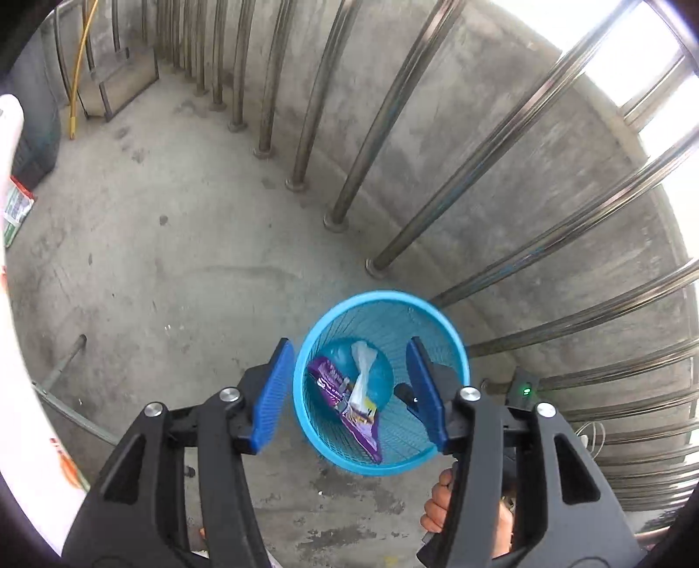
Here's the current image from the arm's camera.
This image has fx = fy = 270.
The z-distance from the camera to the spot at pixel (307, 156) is 57 centimetres.
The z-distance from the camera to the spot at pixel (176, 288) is 47 centimetres.
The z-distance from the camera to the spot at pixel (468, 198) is 50 centimetres.
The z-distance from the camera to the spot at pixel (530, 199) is 40 centimetres.
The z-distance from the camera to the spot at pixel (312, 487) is 41 centimetres.
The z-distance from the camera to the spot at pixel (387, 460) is 33 centimetres.
